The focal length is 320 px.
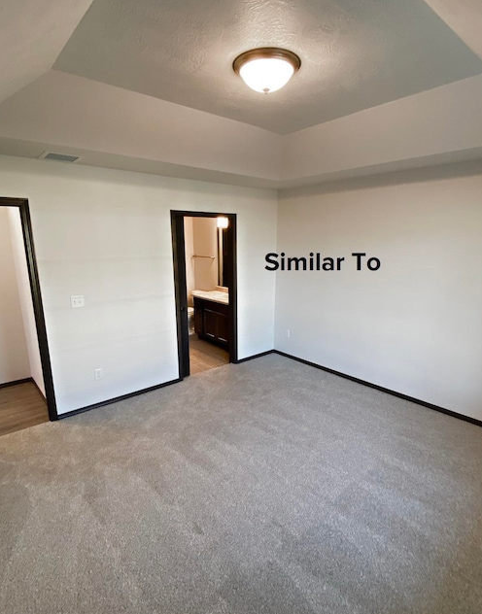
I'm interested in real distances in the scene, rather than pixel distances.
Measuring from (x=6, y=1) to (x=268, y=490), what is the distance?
281 centimetres

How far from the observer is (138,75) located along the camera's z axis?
206cm

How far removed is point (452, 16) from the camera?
140 cm

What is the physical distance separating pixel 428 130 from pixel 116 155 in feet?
8.15

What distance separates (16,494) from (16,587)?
2.45 ft

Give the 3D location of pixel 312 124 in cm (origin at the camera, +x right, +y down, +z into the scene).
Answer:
(66, -169, 295)

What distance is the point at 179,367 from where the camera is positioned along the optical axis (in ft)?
13.2

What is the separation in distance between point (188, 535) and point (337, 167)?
3263 mm

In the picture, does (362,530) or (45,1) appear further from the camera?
(362,530)

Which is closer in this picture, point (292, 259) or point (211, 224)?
point (292, 259)

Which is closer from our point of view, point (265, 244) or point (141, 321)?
point (141, 321)

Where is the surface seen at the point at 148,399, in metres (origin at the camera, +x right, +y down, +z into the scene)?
(-1.04, 1.04, 3.61)

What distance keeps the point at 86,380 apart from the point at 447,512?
3229 mm

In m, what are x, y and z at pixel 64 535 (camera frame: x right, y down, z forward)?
(-1.07, 1.38, 1.96)

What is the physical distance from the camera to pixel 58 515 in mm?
2107

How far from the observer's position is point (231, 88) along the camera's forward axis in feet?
7.38

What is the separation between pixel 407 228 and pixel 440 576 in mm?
2799

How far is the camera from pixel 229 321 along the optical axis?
14.9 feet

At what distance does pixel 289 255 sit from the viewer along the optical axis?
4557 mm

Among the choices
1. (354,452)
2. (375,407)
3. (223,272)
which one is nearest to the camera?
(354,452)

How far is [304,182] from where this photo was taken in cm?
385

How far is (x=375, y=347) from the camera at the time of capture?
12.3ft

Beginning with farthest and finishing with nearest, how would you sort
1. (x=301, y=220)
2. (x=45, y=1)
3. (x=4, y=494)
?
(x=301, y=220)
(x=4, y=494)
(x=45, y=1)
